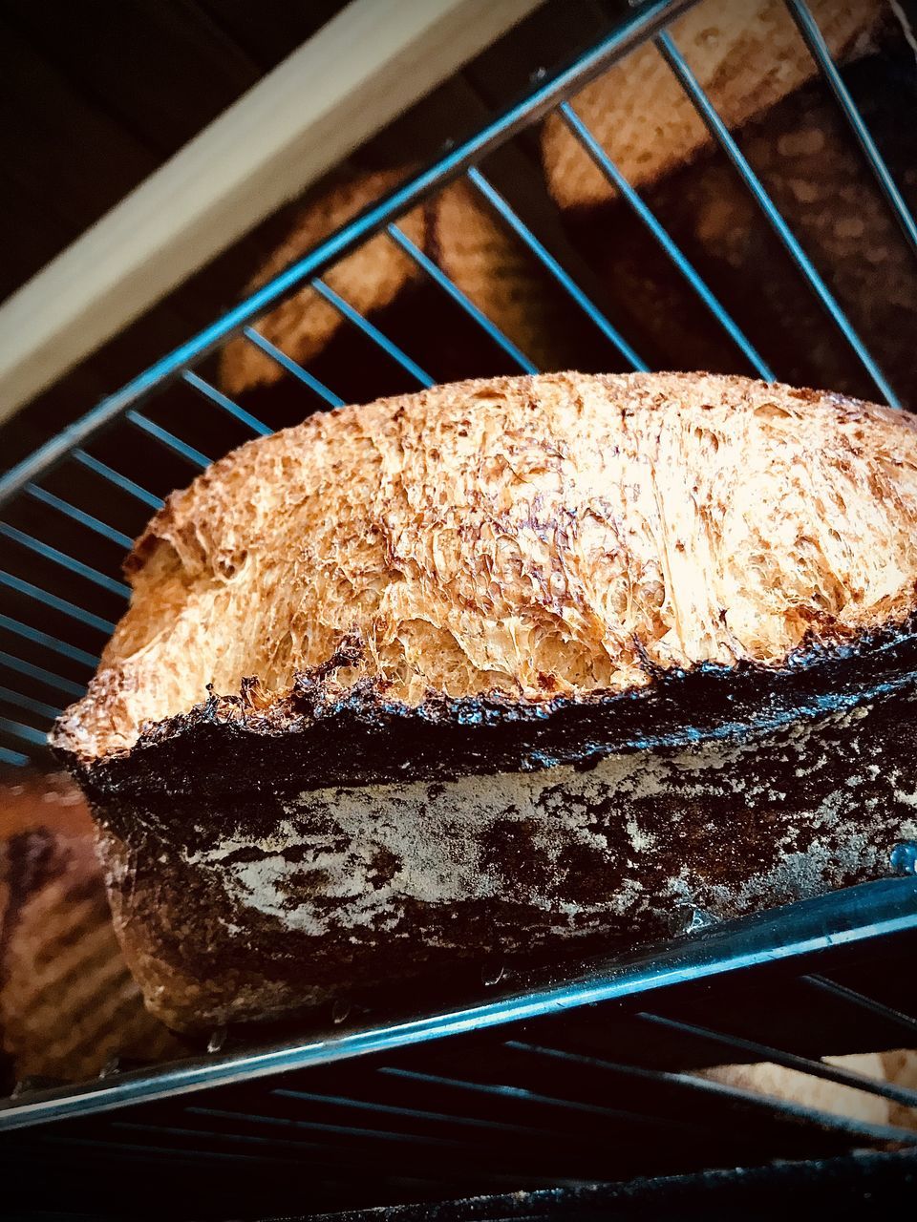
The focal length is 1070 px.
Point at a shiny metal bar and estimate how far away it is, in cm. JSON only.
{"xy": [773, 213], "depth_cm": 34.5}
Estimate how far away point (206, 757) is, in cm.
29.4
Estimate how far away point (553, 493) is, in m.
0.303
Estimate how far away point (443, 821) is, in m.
0.299
